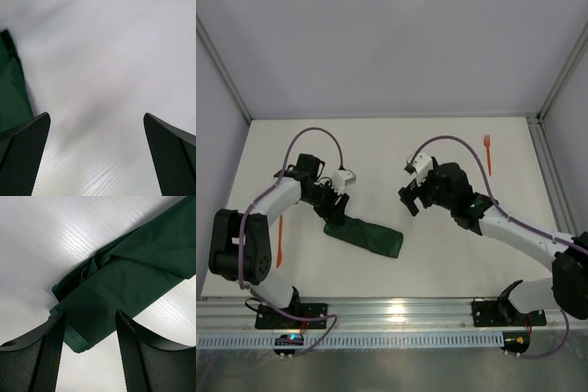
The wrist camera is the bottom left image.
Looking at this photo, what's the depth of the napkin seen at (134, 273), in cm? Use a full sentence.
From where the picture was taken, the napkin seen at (134, 273) is about 16.6 cm away.
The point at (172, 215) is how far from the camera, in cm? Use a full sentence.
The point at (172, 215) sits 15.7 cm from the camera.
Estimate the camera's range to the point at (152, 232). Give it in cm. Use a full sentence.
In this image, the depth of the point at (152, 232) is roughly 15.8 cm.
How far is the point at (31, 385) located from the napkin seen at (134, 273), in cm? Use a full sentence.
As the crow flies, the point at (31, 385) to the napkin seen at (134, 273) is 13.2 cm.
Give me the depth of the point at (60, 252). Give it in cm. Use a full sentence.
In camera coordinates, the point at (60, 252) has a depth of 16.0 cm.
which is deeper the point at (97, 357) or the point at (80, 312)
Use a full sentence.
Of the pair the point at (97, 357) and the point at (80, 312), the one farther out is the point at (97, 357).
